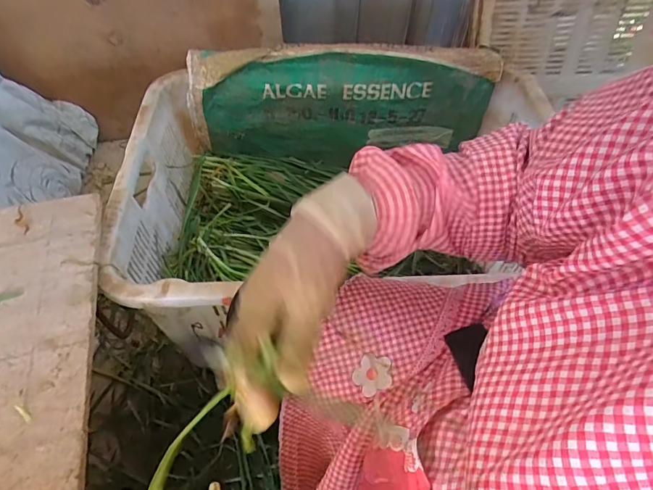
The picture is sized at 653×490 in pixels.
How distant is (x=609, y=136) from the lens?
0.722 feet

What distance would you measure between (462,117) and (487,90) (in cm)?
7.1

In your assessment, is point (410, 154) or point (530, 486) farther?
point (410, 154)

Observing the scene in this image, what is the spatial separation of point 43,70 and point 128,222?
28.57 inches

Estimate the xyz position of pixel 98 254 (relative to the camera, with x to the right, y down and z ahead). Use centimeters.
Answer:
(-27.2, 1.2, 51.4)

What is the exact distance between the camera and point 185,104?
78.4cm

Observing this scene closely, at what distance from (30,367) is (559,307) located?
0.475m

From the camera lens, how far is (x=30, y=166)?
95.5cm

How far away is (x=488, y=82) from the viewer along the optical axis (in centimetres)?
76.2

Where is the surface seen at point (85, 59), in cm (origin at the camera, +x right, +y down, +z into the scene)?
(-56.9, -43.6, 101.7)

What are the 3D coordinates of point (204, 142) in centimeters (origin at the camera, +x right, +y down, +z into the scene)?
(-23.7, -19.9, 83.9)

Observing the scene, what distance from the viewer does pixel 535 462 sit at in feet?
0.576

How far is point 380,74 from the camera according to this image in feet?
2.489

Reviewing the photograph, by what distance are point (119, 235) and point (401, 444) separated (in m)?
0.434

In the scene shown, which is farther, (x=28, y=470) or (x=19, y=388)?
(x=19, y=388)

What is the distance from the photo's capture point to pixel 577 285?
0.233 m

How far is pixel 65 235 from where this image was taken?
52.3 centimetres

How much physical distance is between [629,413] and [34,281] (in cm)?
55.0

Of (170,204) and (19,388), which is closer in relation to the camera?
(19,388)

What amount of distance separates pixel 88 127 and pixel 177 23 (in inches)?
13.38

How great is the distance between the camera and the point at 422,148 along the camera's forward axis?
0.324 meters

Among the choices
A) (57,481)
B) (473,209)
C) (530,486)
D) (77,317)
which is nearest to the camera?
(530,486)

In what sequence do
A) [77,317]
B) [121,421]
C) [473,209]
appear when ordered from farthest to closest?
[121,421], [77,317], [473,209]
